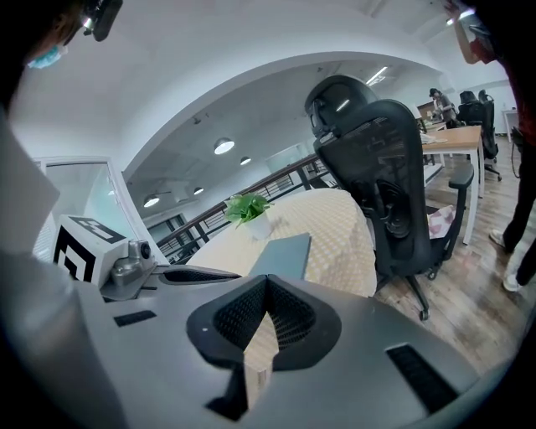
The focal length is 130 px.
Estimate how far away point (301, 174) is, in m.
1.221
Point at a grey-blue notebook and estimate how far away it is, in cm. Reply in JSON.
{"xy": [283, 256], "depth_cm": 30.8}
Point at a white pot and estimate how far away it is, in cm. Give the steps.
Pixel: (260, 227)
Edge pixels: (250, 233), (269, 222)
Span in the image = sqrt((269 - 250)^2 + (233 - 222)^2) = 22 px
Physical span ≈ 8.6 cm
Distance = focal length * physical span / span in the image = 130 * 8.6 / 22 = 50.8 cm
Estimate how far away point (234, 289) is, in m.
0.078
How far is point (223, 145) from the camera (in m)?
2.494
